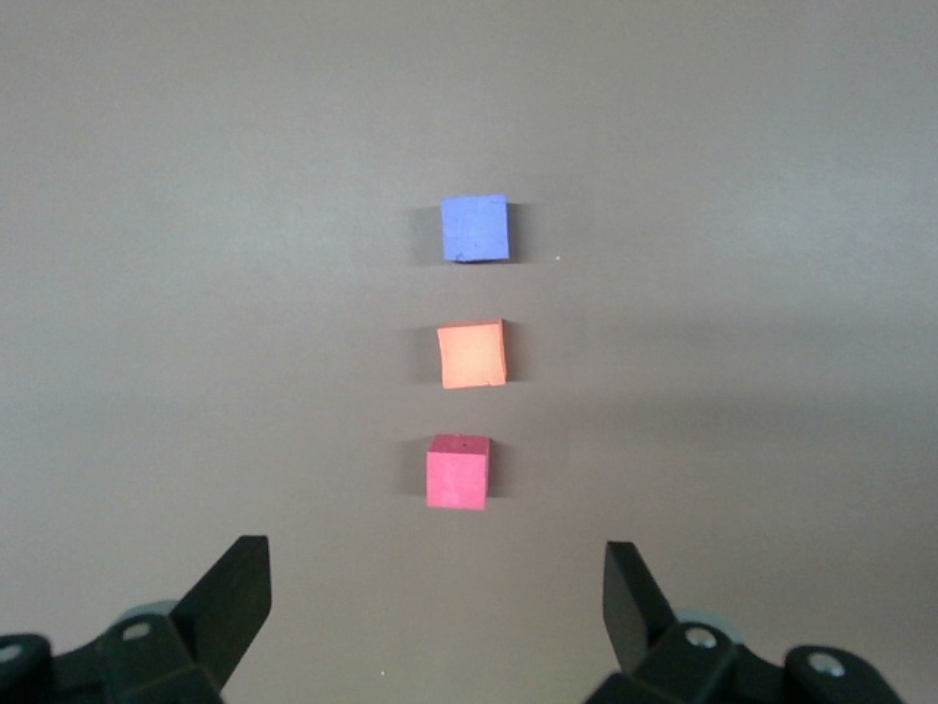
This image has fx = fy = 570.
> Would the purple-blue cube @ x=477, y=229 remain out ahead of the end effector after it moves 90 cm forward?
No.
> Would the orange block remain out ahead of the end effector after it moves 17 cm forward?
Yes.
> Would the pinkish-red cube @ x=458, y=470 remain out ahead of the end effector after it moves 30 cm forward?
Yes.
> Is the gripper to the left of the purple-blue cube @ x=477, y=229 in the image?
Yes.
> To get the purple-blue cube @ x=477, y=229 straight ahead of the gripper, up or down in its camera view?
Up.
> The orange block is the target. How far do I shift sideways and vertically to align? Measure in cm. A rough figure will do.
Right: 1 cm, up: 3 cm.
